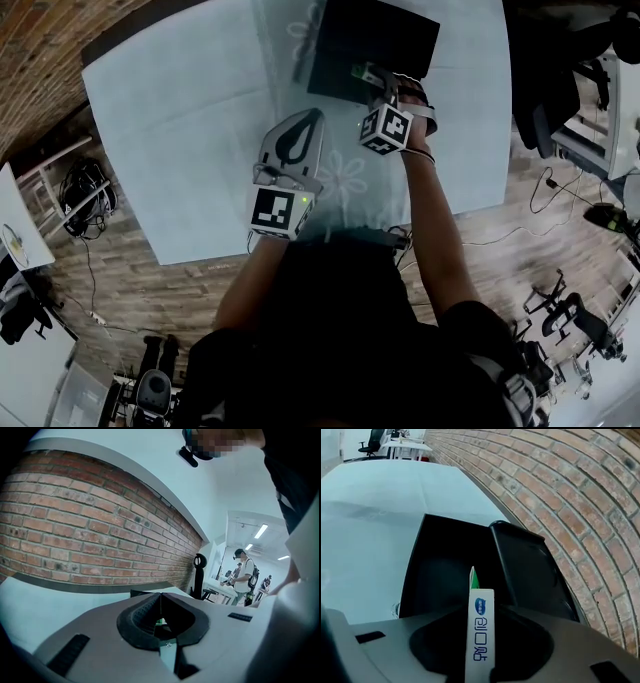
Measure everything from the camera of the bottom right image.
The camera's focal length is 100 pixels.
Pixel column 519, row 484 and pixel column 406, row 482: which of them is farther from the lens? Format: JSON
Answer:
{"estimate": "pixel column 519, row 484"}
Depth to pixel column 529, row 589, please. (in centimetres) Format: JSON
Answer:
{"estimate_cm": 11.8}
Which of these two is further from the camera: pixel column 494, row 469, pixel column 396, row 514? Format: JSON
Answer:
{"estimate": "pixel column 494, row 469"}
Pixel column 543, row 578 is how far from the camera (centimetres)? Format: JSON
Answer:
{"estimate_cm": 14.0}
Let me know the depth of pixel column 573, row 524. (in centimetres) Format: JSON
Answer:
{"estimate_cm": 25.3}
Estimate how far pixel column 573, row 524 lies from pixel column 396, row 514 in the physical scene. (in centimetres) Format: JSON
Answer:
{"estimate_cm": 48.1}
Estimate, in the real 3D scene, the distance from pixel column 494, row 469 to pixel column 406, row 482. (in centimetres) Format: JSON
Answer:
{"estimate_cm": 41.3}
